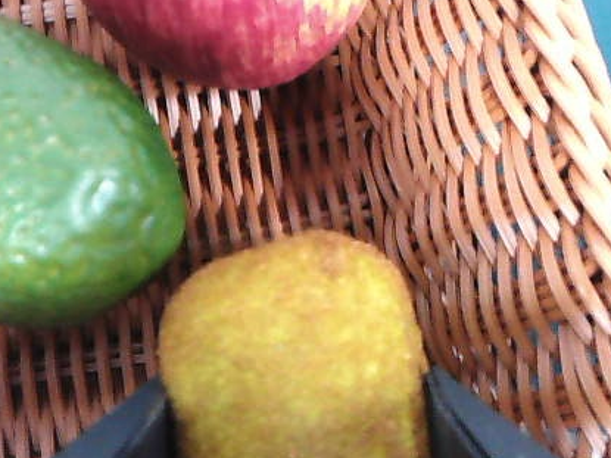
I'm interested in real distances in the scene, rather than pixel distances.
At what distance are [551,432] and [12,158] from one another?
0.362 ft

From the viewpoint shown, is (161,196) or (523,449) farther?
(161,196)

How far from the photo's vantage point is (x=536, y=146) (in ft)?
0.417

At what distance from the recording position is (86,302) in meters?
0.120

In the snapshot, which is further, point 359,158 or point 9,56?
point 359,158

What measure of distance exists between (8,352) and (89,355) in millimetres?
18

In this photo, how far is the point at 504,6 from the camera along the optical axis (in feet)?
0.429

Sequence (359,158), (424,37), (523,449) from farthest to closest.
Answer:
(359,158) > (424,37) > (523,449)

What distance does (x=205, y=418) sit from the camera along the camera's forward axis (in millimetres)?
104

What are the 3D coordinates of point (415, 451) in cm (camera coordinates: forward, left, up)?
(10.7, -1.8, -3.5)

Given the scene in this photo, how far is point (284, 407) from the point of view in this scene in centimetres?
10.2

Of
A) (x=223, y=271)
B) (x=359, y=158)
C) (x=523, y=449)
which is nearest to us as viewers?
(x=523, y=449)

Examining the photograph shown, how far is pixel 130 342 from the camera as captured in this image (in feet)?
0.510

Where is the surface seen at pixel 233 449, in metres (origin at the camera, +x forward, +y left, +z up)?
(0.103, 0.011, -0.034)

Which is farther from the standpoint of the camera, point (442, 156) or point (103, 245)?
point (442, 156)

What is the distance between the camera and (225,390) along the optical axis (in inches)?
4.07

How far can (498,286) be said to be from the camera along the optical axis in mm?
137

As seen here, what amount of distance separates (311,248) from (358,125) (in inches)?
2.57

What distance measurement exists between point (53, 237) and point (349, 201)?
77 millimetres

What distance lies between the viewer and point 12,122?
0.113m

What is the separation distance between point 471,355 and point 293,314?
5.7cm

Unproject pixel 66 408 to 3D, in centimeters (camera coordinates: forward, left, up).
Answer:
(15.1, 5.4, -4.1)

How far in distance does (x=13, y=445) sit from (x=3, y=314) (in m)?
0.045
